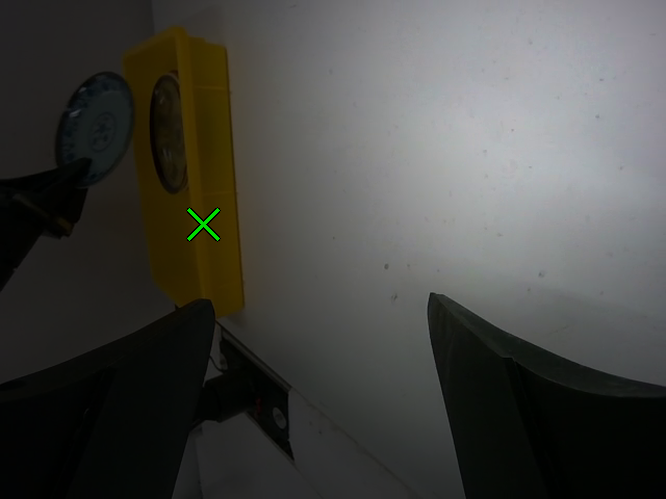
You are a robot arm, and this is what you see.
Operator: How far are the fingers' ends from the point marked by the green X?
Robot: 39.1 cm
